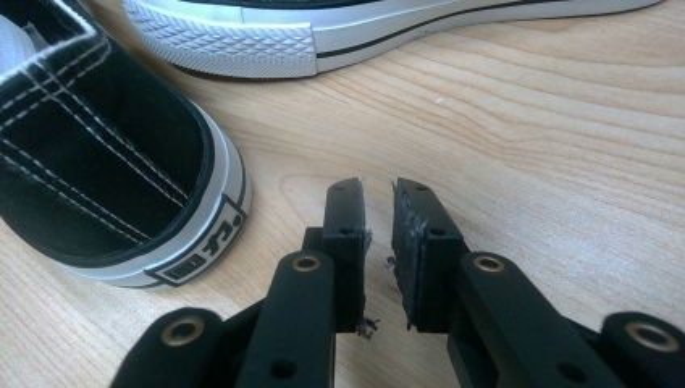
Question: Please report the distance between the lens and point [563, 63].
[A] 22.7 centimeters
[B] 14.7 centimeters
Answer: [B]

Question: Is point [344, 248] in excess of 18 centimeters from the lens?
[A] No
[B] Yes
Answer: [A]

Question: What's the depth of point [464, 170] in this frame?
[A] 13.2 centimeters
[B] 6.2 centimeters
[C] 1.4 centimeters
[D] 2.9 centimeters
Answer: [A]

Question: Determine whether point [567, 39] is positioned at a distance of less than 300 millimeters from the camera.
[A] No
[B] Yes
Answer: [B]

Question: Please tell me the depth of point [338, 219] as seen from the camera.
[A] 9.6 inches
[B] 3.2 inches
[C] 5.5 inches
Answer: [B]

